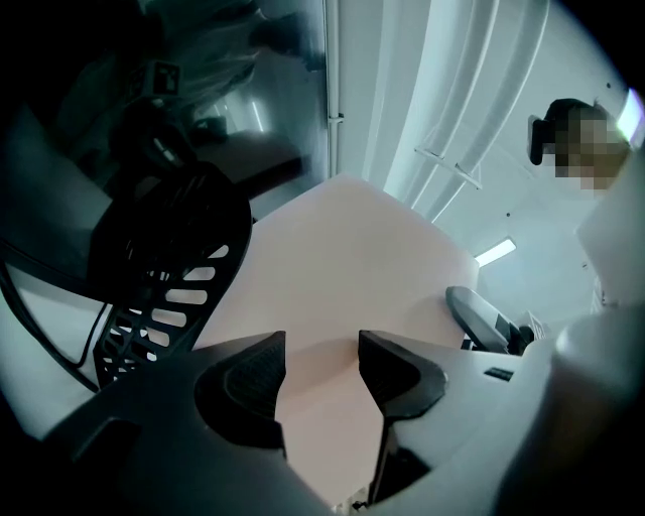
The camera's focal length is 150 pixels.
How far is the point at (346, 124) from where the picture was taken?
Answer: 0.664 m.
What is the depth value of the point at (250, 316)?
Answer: 0.104 m.
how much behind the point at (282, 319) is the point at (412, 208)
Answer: 0.942 m.
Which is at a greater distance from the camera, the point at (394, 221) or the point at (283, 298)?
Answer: The point at (394, 221).
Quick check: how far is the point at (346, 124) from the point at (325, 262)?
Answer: 0.910 m.
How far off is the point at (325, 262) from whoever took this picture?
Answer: 0.121 m.
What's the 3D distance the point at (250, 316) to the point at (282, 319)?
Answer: 0.025 m.
